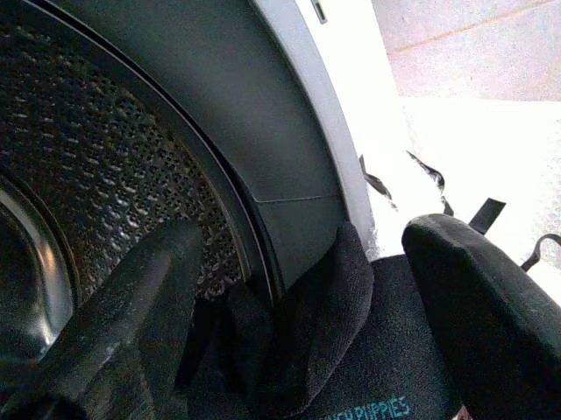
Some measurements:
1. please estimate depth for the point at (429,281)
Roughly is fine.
3 in
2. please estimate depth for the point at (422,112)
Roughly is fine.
12 in
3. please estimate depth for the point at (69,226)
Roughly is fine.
18 in
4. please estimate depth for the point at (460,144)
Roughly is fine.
12 in
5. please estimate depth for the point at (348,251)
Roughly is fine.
6 in
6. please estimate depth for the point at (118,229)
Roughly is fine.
17 in
